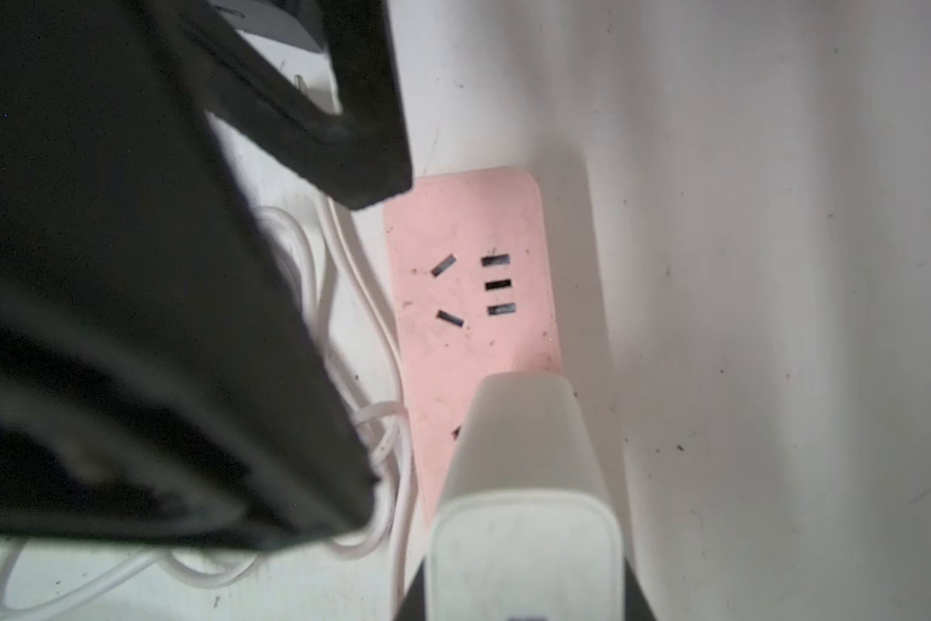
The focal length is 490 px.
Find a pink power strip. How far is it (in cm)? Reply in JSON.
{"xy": [465, 228], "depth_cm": 13.6}
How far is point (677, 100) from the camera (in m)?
0.17
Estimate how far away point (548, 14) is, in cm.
16.1
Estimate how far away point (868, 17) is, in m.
0.17
